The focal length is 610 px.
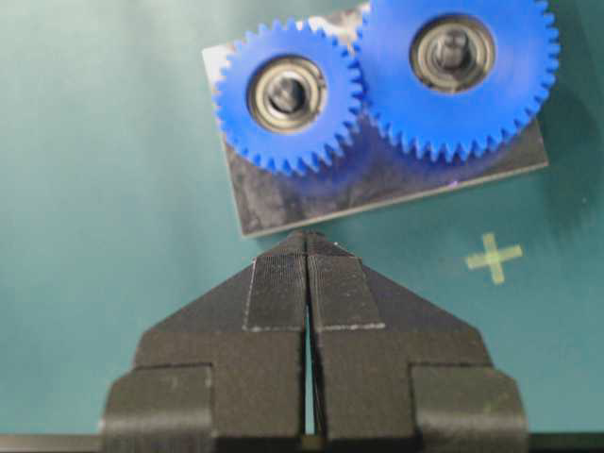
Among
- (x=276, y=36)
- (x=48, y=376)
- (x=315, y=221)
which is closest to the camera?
(x=276, y=36)

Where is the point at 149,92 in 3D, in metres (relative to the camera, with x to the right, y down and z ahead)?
(-0.082, -0.079, 0.339)

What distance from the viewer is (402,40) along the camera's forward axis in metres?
0.256

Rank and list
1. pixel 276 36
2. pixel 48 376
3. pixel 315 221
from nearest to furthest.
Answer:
pixel 276 36 < pixel 315 221 < pixel 48 376

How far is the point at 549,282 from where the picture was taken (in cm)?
29.6

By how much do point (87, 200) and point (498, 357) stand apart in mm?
233

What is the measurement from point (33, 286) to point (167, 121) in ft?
0.394

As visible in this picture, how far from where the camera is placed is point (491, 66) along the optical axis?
0.250m

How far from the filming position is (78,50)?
13.74 inches

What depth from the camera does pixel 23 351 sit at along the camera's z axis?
344 mm

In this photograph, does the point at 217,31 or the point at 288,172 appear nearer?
the point at 288,172

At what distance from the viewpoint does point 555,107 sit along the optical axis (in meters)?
0.300

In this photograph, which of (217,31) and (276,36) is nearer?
(276,36)

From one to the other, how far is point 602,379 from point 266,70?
0.211m

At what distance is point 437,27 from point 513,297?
0.133 meters

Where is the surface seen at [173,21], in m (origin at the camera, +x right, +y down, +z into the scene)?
(-0.069, -0.118, 0.339)

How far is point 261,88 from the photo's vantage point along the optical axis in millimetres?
260

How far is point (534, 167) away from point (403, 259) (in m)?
0.076

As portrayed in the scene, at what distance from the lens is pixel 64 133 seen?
34.8cm

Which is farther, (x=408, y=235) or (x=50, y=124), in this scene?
(x=50, y=124)

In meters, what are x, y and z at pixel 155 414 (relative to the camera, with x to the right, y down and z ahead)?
(-0.018, 0.023, 0.077)

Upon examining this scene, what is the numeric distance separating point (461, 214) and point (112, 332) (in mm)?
196

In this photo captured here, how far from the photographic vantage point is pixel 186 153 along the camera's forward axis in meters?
0.333
